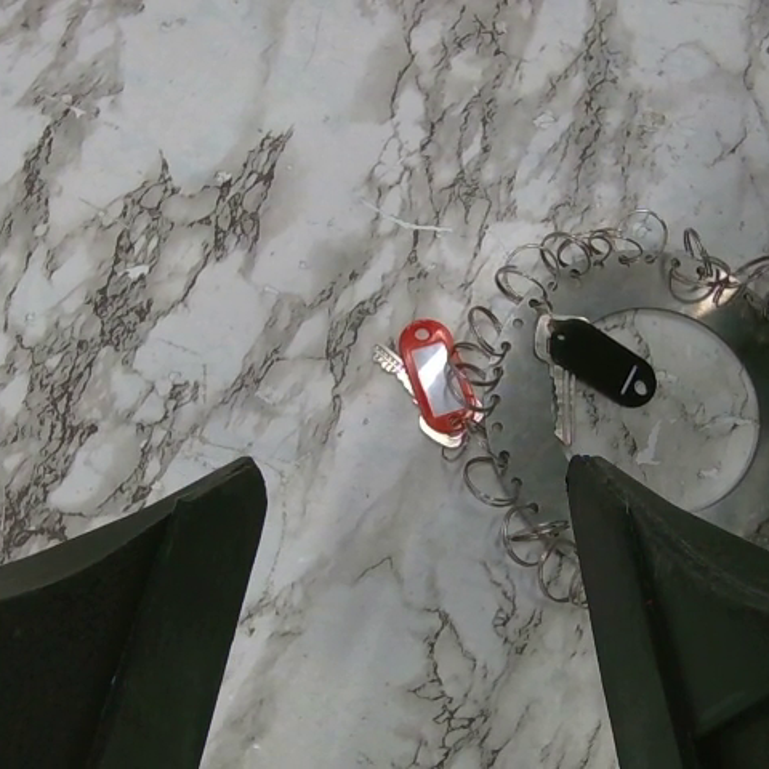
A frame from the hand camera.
Hooking the black-tagged key at pixel (580, 348) and towing it leftward across the picture would take it which way, away from the centre or toward the centre? Answer: toward the centre
Moving the black-tagged key at pixel (580, 348) away from the photo's centre by pushing: which side is the pusher on, right or left? Answer: left
